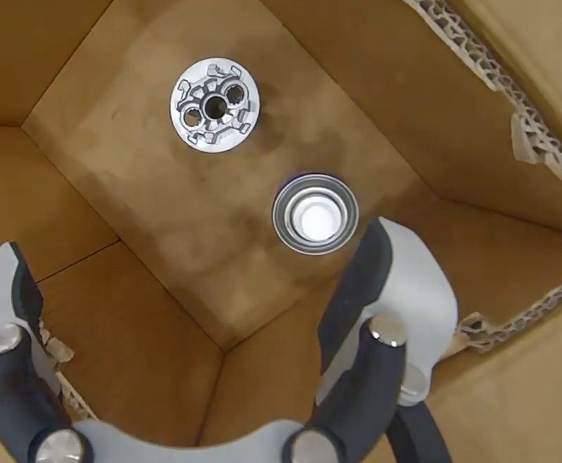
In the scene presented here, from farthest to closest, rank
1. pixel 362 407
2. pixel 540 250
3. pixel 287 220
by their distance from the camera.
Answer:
pixel 287 220
pixel 540 250
pixel 362 407

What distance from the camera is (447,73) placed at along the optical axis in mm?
136

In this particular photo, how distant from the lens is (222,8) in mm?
245

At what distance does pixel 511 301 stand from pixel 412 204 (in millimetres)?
128

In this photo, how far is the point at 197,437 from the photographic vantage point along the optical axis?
217 millimetres

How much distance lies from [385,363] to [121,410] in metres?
0.167

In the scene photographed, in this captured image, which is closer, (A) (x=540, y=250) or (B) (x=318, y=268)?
(A) (x=540, y=250)

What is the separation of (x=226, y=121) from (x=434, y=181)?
0.144 meters

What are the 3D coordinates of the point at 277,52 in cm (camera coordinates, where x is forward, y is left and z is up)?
(25.2, 0.2, 13.1)

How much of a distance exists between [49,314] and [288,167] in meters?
0.191

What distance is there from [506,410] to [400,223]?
6.07 inches

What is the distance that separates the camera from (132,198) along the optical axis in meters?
0.279

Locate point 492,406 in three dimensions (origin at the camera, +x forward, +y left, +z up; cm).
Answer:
(13.7, -7.3, -6.2)

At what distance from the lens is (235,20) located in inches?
9.71

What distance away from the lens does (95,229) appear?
263 millimetres

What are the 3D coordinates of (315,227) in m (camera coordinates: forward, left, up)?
(0.249, -0.022, 0.000)

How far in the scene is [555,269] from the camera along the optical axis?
150mm

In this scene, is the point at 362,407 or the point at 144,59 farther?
the point at 144,59

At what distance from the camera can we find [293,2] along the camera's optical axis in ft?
0.646

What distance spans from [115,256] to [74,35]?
0.185 m

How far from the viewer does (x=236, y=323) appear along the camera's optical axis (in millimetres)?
300

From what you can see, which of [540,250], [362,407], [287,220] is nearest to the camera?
[362,407]
